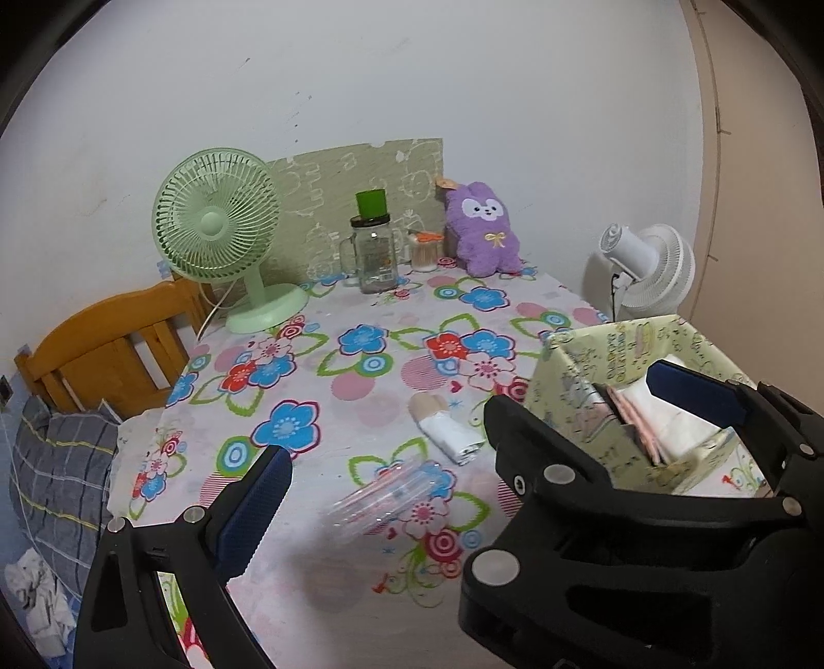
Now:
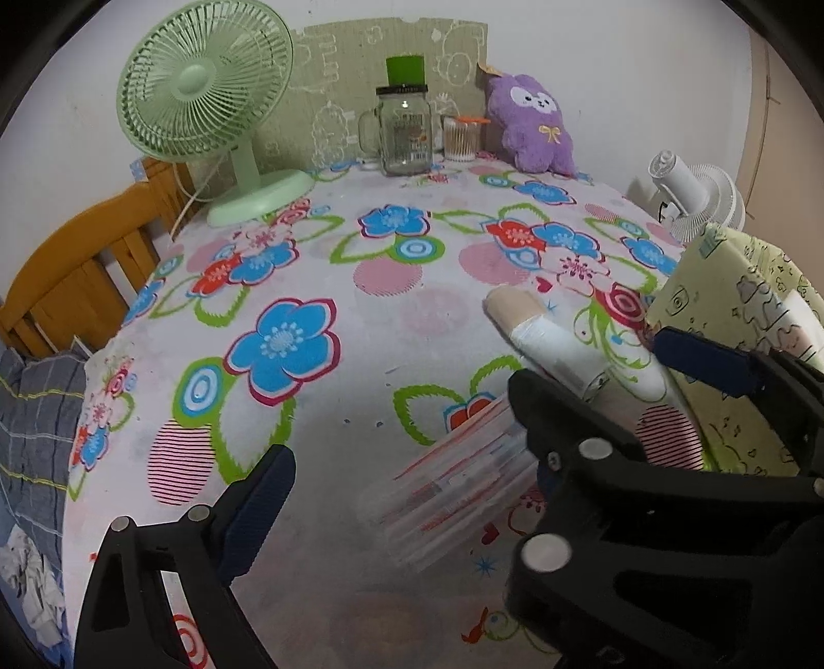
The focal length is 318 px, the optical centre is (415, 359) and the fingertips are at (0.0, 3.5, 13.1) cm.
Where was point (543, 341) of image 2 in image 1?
[436, 428]
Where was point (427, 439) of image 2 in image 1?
[364, 484]
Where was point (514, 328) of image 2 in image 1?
[421, 420]
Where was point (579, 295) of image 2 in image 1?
[481, 391]
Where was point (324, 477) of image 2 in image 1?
[307, 503]
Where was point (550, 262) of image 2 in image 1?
[467, 367]
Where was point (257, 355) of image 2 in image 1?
[271, 436]
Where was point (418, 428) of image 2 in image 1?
[360, 479]
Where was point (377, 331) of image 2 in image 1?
[342, 423]
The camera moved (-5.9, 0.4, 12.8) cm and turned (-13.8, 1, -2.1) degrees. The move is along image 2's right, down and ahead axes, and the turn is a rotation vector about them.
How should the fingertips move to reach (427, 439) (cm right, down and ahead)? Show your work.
Same point in image 1: (364, 484)
Lens distortion: too large to triangulate
Estimated depth ~ 15.3 cm
Right of the camera = (x - centre x) * depth / focal length = (427 - 415) * 15.3 / 318 = 0.6 cm
Down from the camera = (y - centre y) * depth / focal length = (439 - 359) * 15.3 / 318 = 3.8 cm
Offset = (right, down, depth) - fingertips = (0.6, 3.8, 15.3) - (0.0, 3.5, 13.1) = (0.6, 0.3, 2.2) cm
Would closing now pinch that exact spot? no
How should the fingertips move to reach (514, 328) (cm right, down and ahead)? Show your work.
Same point in image 1: (421, 420)
Lens distortion: small
Without the rotation = (421, 420) rotated by (13.8, -1, 2.1) degrees = (415, 343)
Parallax in x = 415 - 514 = -99 px
Pixels from centre = 415 - 415 = 0 px
Depth = (focal length * move right - pixels from centre * move ahead) / parallax = (318 * (-5.9) - 0 * 12.8) / (-99) = (-1876.2 - 0) / (-99) = -1876.2 / (-99) = 19.0 cm
Right of the camera ~ 6.1 cm
Down from the camera ~ -2.0 cm
Offset = (right, down, depth) - fingertips = (6.1, -2.0, 19.0) - (0.0, 3.5, 13.1) = (6.1, -5.5, 5.9) cm
Would closing now pinch that exact spot? no
